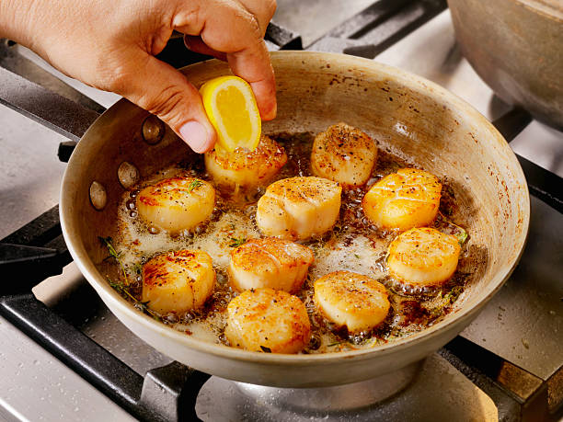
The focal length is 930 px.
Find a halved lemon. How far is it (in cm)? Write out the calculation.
Pixel: (232, 112)
Edge pixels: (217, 77), (250, 150)
Size in pixels = √((250 - 217)² + (150 - 77)²) = 80 px
Actual size ≈ 4.5 cm
Depth = focal length · actual size / size in pixels = 930 · 4.5 / 80 = 52.3 cm
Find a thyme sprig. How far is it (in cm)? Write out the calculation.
Pixel: (120, 283)
Edge pixels: (101, 237), (157, 320)
Size in pixels = √((157 - 101)² + (320 - 237)²) = 100 px
Actual size ≈ 5.3 cm
Depth = focal length · actual size / size in pixels = 930 · 5.3 / 100 = 49.3 cm
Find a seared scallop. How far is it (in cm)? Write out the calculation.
Pixel: (268, 322)
Edge pixels: (228, 316), (310, 327)
Size in pixels = √((310 - 228)² + (327 - 316)²) = 83 px
Actual size ≈ 4.2 cm
Depth = focal length · actual size / size in pixels = 930 · 4.2 / 83 = 47.1 cm
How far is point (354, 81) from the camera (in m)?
0.591
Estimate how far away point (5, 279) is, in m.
0.525
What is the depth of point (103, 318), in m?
0.552
